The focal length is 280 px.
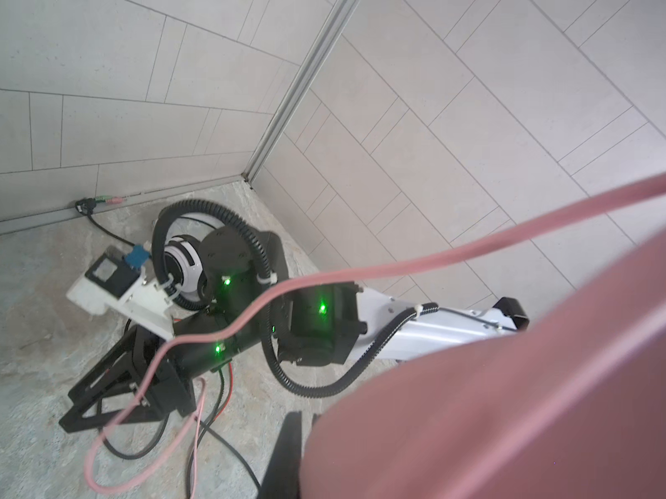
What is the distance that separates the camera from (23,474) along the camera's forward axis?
258 millimetres

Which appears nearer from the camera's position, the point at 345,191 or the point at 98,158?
the point at 98,158

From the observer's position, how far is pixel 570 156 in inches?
24.66

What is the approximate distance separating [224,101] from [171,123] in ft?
0.423

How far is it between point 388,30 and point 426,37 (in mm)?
82

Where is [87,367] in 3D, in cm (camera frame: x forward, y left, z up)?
(34.9, 34.8, -15.6)

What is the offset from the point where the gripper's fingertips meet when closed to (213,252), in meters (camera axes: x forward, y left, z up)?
(0.134, 0.089, 0.053)

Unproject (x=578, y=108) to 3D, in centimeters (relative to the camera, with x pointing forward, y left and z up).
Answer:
(60.0, -45.5, 24.5)

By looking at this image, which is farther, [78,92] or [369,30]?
[369,30]

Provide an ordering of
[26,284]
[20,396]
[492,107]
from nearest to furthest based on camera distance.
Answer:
[20,396] < [26,284] < [492,107]

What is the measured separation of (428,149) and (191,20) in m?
0.538

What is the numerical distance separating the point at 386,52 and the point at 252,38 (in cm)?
30.9

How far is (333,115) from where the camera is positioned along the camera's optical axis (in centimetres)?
77.0

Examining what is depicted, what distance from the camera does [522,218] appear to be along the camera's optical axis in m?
0.689

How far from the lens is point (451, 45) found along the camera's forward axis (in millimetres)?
637

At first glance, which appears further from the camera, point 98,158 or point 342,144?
point 342,144

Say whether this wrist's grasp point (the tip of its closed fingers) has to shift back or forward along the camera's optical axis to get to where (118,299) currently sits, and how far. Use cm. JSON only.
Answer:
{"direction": "forward", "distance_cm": 12.0}

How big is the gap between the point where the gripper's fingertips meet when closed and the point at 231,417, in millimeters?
438

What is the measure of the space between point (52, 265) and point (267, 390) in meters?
0.408

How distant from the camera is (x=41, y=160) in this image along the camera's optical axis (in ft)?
1.265

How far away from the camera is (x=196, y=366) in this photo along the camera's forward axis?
247 mm

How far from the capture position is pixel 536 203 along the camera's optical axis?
670 mm

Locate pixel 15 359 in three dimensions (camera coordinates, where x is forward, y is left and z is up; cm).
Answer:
(30.4, 40.7, -13.1)

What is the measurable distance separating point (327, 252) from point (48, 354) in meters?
0.694

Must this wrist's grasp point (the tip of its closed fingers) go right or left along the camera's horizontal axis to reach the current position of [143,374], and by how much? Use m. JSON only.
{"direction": "left", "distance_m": 0.148}

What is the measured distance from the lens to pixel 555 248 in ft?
2.240

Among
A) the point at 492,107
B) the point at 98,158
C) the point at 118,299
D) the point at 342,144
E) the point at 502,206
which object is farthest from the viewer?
the point at 342,144
